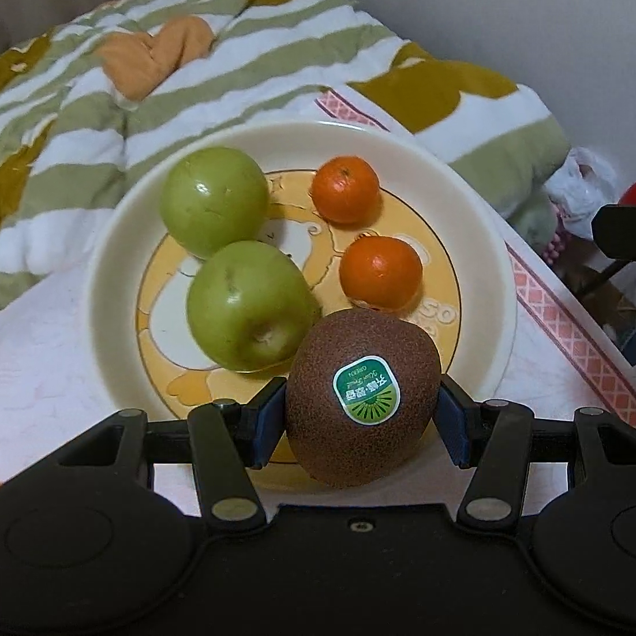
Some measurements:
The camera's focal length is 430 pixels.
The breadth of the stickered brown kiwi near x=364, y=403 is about 4.7 cm.
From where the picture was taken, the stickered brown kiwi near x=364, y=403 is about 12.4 cm away.
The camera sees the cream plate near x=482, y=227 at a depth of 20.8 cm.
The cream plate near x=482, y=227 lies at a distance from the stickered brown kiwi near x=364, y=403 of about 12.1 cm.
